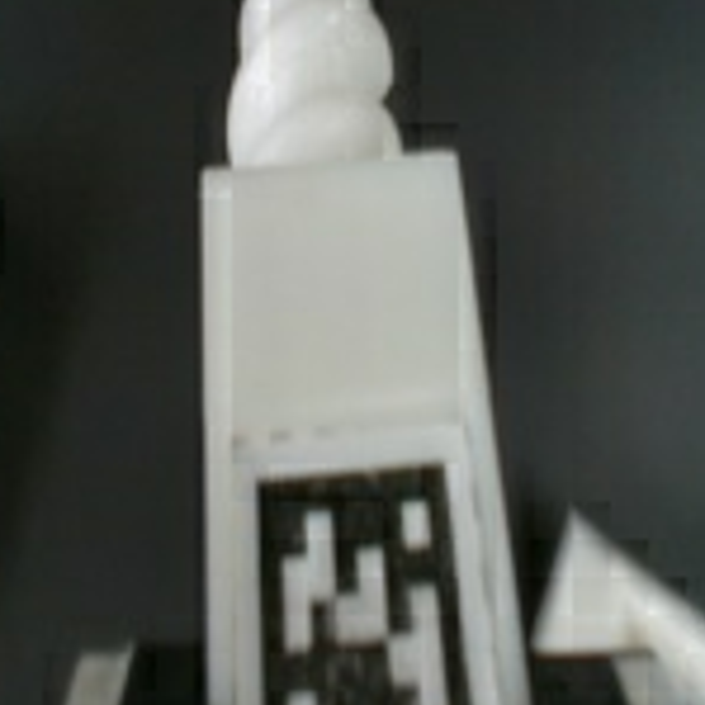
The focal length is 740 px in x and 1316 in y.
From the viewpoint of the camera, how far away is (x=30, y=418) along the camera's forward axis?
0.729 feet

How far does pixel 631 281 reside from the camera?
0.783 ft

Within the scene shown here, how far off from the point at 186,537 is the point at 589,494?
12.6 centimetres

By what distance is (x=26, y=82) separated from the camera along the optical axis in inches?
8.54

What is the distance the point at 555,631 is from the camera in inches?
8.85

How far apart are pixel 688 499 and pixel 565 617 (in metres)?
0.051

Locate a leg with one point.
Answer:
(347, 305)

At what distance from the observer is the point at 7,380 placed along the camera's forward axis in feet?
0.725

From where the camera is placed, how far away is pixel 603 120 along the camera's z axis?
23.5 cm

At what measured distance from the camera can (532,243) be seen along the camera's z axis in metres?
0.235

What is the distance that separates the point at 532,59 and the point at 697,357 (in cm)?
7.5

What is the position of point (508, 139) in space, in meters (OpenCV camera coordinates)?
(0.048, -0.037, 0.233)

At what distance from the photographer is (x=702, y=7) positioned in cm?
23.6

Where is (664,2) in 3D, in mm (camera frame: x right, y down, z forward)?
(96, -61, 235)

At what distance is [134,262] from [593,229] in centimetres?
14.2
